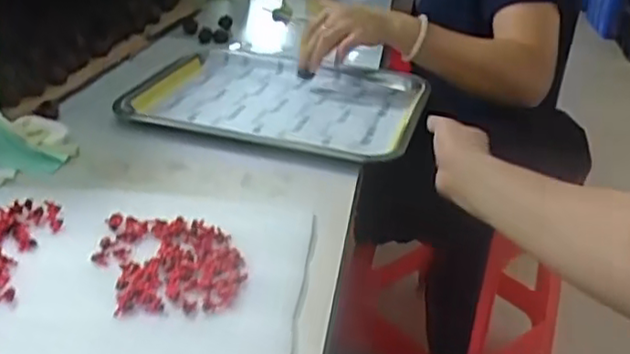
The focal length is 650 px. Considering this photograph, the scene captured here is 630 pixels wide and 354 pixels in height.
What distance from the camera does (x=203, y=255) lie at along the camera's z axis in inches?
21.15

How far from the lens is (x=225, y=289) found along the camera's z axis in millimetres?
503

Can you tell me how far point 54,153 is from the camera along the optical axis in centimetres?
68.5

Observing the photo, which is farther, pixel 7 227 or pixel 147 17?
pixel 147 17

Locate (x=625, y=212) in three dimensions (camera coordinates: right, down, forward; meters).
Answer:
(0.220, 0.025, 0.460)

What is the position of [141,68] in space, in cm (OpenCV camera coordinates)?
(-23.6, -14.7, 88.7)

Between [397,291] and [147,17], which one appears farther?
[397,291]

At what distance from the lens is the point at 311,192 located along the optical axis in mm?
652

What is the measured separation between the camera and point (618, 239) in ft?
1.444

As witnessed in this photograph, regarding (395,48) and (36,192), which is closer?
(36,192)

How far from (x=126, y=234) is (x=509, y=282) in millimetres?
1149

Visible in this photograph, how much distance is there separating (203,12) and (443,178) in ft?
2.461

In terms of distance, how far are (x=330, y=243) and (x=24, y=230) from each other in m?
0.266

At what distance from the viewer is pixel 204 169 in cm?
66.2

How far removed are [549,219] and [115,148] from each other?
464 mm

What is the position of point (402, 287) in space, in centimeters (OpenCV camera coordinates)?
(22.6, 28.7, 168.6)

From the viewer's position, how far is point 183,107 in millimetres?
846

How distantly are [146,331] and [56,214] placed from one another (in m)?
0.184

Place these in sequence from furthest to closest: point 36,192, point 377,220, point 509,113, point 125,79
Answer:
1. point 377,220
2. point 509,113
3. point 125,79
4. point 36,192

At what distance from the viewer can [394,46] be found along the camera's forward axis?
2.934ft

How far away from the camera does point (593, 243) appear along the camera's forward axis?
453 mm

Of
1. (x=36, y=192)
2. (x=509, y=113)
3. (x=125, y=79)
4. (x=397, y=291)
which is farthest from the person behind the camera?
(x=397, y=291)

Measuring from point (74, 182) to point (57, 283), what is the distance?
161mm
